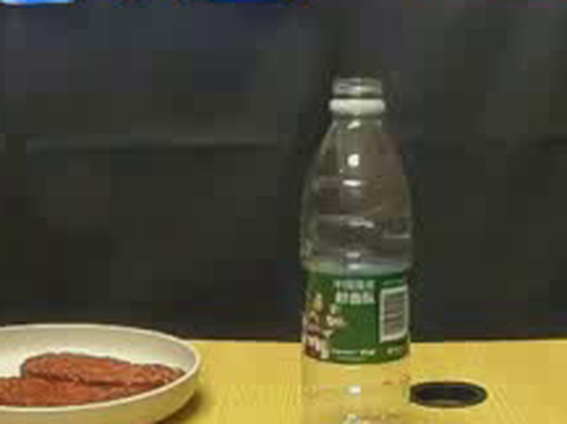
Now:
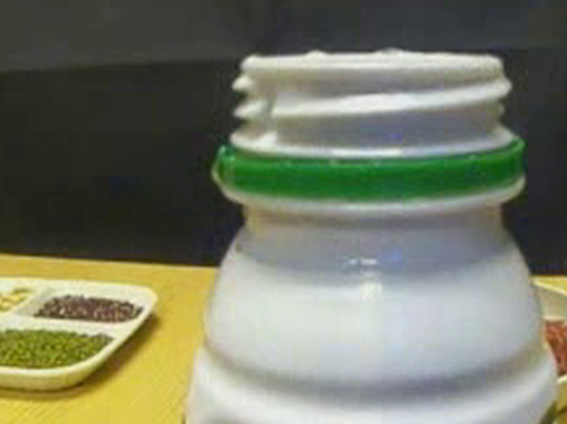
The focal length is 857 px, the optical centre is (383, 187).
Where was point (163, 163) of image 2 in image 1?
out of view
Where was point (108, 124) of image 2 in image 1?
out of view
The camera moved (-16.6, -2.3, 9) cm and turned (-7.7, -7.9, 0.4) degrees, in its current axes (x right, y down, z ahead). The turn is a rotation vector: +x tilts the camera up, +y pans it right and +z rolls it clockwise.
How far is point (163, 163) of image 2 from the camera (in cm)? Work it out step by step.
Same point in image 1: out of view, so can't triangulate
Depth by eye ≈ 83.9 cm
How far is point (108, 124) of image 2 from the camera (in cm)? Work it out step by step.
Same point in image 1: out of view, so can't triangulate
Depth by eye ≈ 83.6 cm
